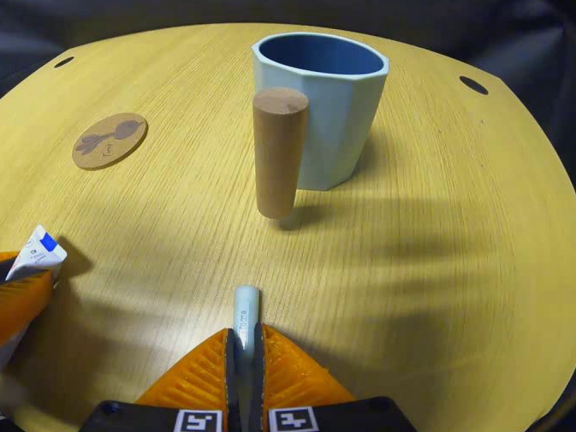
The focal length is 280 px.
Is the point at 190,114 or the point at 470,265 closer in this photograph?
the point at 470,265

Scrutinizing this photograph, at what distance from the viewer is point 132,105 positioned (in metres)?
0.26

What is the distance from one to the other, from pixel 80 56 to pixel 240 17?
1.260 ft

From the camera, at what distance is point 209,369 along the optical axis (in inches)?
3.75

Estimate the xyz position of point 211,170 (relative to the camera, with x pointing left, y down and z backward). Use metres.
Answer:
(0.059, -0.041, -0.207)

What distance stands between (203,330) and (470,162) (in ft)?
0.94

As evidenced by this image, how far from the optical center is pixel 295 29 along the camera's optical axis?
402 mm

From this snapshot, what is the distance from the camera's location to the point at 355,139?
0.16 metres

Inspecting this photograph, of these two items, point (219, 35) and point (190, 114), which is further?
point (219, 35)

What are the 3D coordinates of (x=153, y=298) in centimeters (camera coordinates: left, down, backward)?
(8.3, 6.0, -15.1)

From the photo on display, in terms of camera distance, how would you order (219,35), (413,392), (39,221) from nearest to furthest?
(413,392), (39,221), (219,35)

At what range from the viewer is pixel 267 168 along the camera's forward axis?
0.13m

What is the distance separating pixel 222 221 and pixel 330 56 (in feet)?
0.52

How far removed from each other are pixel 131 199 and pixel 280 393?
0.19m

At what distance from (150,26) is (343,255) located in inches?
26.19

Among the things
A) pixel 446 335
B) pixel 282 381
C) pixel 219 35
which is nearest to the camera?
pixel 282 381

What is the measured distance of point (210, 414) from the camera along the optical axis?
6.0cm

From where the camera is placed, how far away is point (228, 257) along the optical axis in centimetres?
16.9

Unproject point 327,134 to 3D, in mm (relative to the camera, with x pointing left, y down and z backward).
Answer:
(-24, -53, -151)

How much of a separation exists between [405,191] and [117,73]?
430 millimetres

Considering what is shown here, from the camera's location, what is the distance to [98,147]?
0.22 m

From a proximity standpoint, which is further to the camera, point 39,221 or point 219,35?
point 219,35

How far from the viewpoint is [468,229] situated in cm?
18.9
